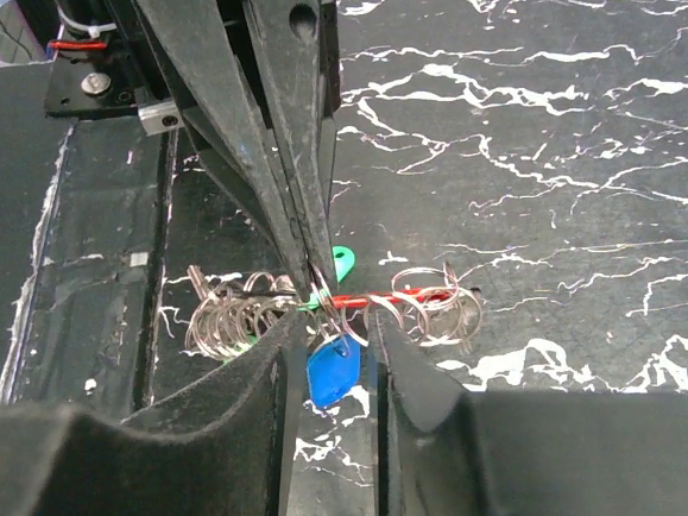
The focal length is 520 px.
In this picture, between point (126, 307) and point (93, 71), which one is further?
point (93, 71)

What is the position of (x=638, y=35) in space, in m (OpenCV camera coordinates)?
(0.226, -0.171, 0.385)

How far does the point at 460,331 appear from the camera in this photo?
0.274 m

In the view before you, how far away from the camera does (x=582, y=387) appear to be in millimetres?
258

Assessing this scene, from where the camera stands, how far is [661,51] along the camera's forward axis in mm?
376

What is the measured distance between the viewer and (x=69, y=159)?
34.0 cm

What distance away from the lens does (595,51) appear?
0.377m

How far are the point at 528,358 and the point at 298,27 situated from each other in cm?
20.1

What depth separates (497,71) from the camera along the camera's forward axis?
0.369m

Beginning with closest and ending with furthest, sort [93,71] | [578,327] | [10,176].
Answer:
[578,327] < [10,176] < [93,71]

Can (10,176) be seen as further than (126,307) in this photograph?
Yes

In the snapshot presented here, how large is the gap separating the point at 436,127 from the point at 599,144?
0.108m

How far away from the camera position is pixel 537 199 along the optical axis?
0.315 m

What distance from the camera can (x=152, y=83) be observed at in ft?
1.138

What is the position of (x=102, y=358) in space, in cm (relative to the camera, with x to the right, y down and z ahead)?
(-12.8, 5.3, 27.6)

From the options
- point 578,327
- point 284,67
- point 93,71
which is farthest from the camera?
point 93,71

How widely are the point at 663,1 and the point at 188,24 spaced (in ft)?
1.398

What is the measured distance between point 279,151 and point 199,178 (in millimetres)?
191

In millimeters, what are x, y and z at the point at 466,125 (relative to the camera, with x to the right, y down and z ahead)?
(83, -89, 344)

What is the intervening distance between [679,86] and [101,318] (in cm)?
41.1

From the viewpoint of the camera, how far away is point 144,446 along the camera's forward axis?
44mm

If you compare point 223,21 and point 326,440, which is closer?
point 223,21

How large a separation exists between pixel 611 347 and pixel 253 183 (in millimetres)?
217
